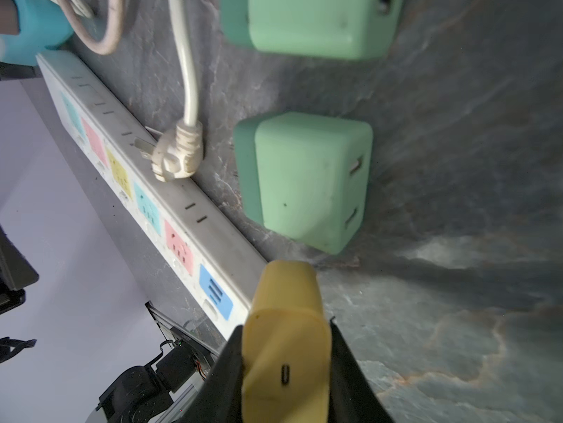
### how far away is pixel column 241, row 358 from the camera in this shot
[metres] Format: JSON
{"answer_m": 0.080}

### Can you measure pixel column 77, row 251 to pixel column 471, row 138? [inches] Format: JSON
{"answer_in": 32.6}

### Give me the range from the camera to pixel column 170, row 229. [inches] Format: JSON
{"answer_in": 6.6}

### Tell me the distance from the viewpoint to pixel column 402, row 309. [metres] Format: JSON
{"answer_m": 0.105}

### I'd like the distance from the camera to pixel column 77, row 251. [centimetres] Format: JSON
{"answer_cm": 62.7}

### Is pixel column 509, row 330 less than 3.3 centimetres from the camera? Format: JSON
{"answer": false}

